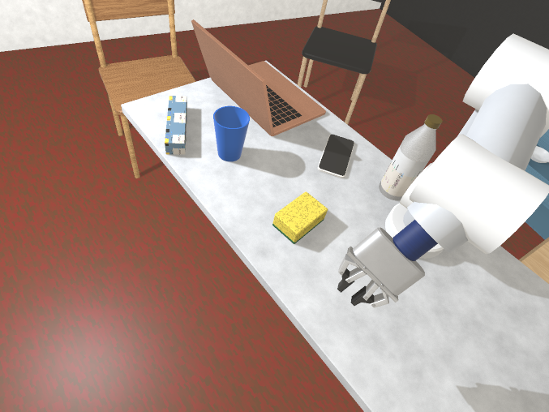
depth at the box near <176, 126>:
88.1 cm
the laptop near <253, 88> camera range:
85.8 cm
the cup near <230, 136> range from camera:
80.8 cm
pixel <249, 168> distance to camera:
87.8 cm
